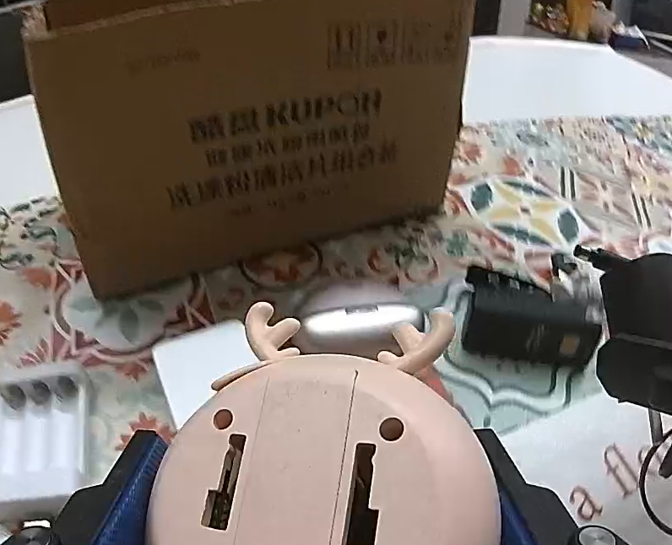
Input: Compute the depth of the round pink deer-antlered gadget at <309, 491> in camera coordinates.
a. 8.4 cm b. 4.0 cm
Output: a
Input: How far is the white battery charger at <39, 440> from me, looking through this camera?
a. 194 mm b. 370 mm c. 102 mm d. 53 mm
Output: a
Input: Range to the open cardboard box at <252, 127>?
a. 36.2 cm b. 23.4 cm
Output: b
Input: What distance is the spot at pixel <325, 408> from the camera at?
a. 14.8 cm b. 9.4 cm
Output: b
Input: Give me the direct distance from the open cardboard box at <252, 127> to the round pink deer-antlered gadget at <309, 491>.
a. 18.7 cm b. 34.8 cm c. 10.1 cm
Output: a
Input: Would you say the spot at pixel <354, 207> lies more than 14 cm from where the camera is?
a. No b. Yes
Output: b
